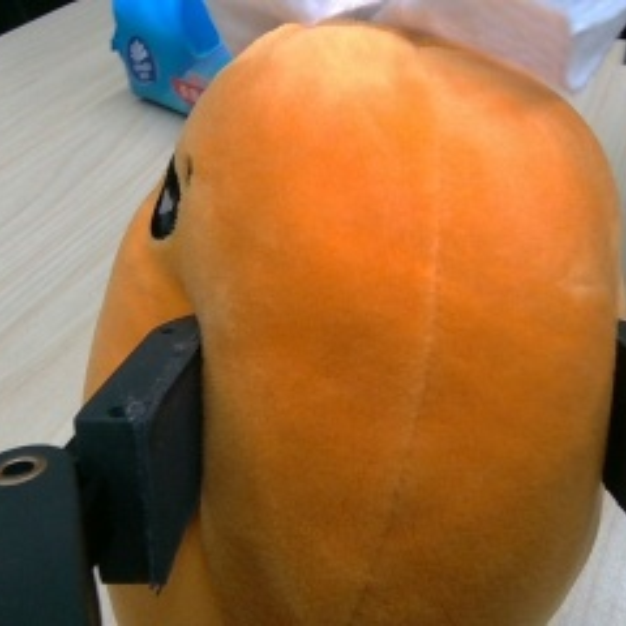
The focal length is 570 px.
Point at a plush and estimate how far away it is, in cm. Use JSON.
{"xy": [376, 228], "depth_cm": 7.1}
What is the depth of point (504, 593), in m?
0.076
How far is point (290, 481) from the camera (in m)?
0.073
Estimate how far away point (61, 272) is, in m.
0.257
